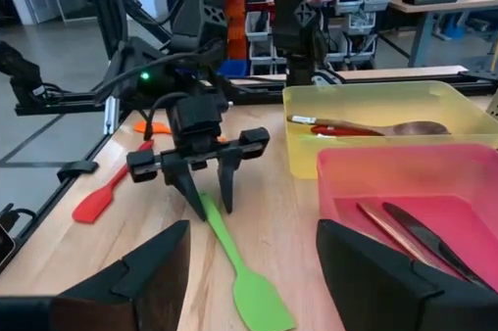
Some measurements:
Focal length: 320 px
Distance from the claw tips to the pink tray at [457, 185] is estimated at 37.1cm.
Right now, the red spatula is 35.0cm from the gripper tips.
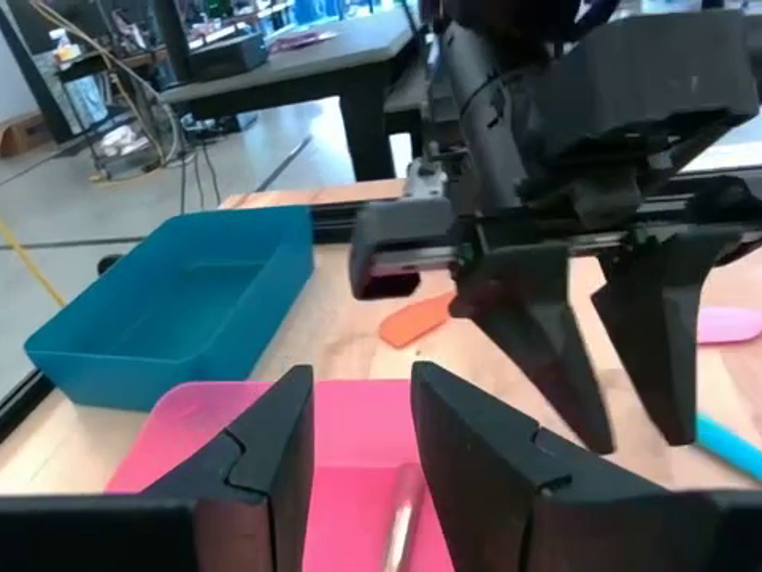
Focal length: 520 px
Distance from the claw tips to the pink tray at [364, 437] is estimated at 22.4cm.
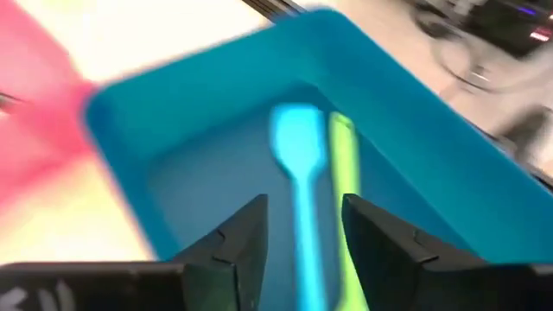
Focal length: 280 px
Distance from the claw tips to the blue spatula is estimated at 14.2cm.
